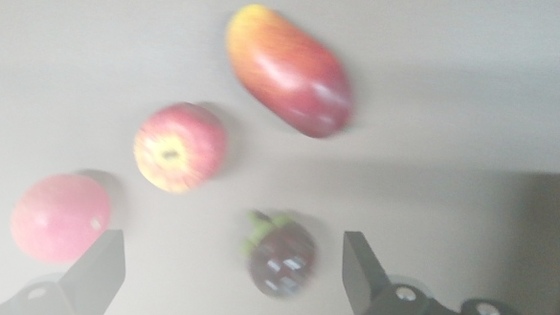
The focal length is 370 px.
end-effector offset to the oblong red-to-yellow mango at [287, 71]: 32 mm to the right, 81 mm up, 108 mm forward.
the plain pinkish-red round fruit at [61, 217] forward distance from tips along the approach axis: 135 mm.
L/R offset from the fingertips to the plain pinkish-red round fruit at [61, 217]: 150 mm to the left.
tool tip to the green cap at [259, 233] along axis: 139 mm.
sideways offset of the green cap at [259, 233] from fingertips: 13 mm to the right.
